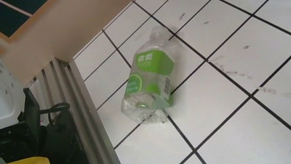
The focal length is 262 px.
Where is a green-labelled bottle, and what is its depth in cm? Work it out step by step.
Position in the image: (149, 77)
Endpoints: (130, 71), (171, 78)
Span in pixels = √((171 − 130)² + (78 − 71)²) = 42 px
Physical span ≈ 6.2 cm
Depth = focal length × physical span ÷ span in pixels = 262 × 6.2 ÷ 42 = 38.7 cm
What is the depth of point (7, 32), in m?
0.59
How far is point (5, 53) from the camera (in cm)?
61.1
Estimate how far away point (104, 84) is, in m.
0.50
